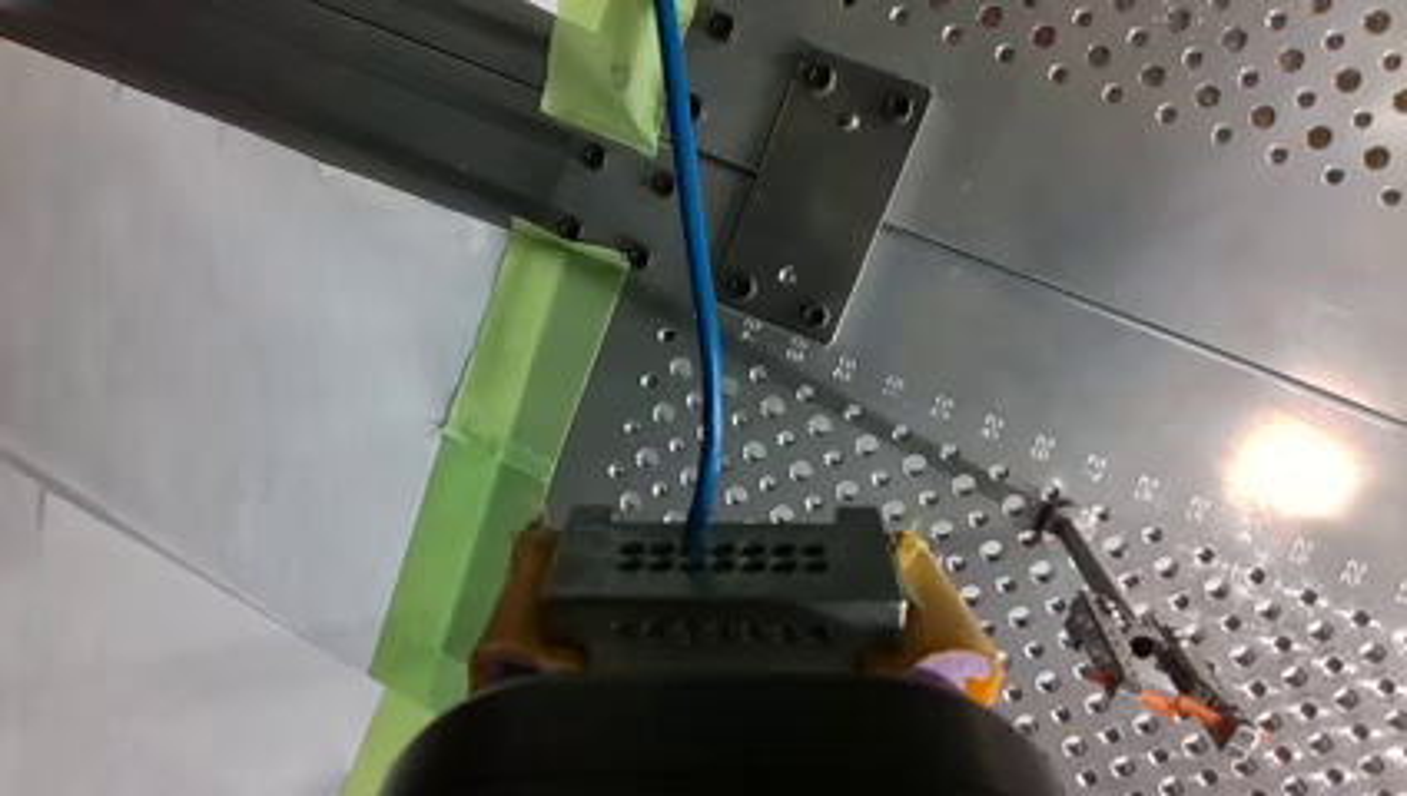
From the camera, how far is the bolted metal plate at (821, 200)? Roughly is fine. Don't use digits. Three hundred seventy-six millimetres.
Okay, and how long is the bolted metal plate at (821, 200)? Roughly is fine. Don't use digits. Ninety-nine millimetres.
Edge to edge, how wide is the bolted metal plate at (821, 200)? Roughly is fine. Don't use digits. Fifty millimetres.
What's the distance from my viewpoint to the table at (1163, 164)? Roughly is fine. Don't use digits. Three hundred fifty-seven millimetres.
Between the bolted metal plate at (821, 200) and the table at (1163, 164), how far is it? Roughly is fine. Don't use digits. One hundred twenty-one millimetres.
